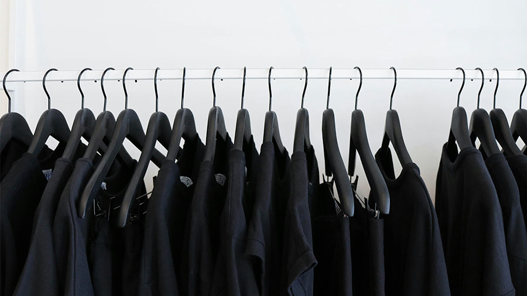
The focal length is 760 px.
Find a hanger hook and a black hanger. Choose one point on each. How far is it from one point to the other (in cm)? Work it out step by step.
Hanger hook: at (270, 90), depth ≈ 117.4 cm
Black hanger: at (146, 157), depth ≈ 107.9 cm
Gap across the image ≈ 20.1 cm
Depth gap = 117.4 − 107.9 = 9.5 cm
Distance = √(gap across the image² + depth gap²) = √(20.1² + 9.5²) = 22.2 cm
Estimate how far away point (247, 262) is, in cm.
99.1
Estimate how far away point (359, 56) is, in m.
1.513
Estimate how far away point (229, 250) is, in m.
0.983
